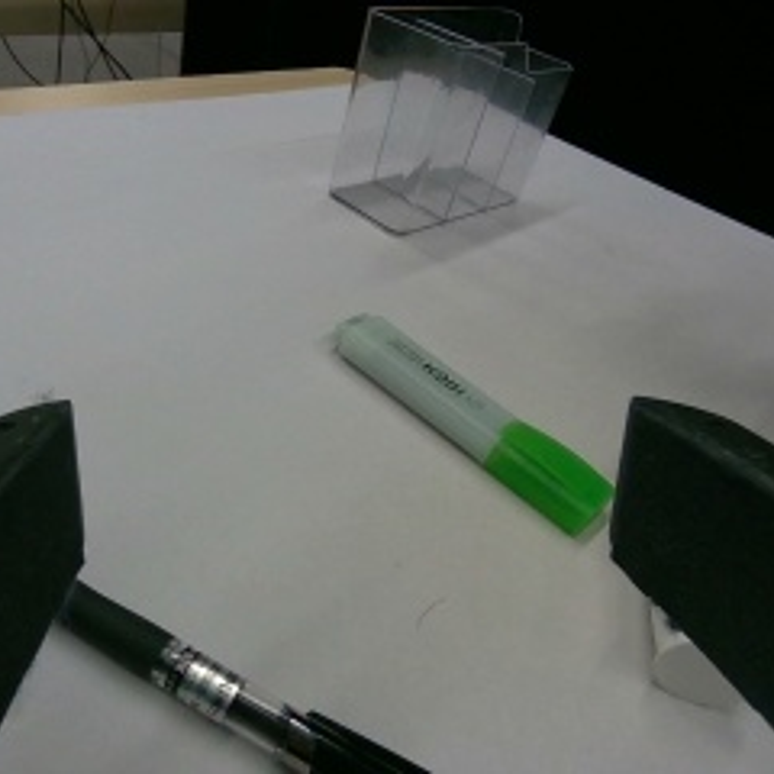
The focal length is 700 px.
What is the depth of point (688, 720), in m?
0.191
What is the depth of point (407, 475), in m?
0.244
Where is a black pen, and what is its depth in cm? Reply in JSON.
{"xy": [311, 743], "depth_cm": 16.1}
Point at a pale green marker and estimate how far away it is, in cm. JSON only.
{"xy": [527, 459], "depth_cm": 24.2}
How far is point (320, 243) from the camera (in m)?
0.365
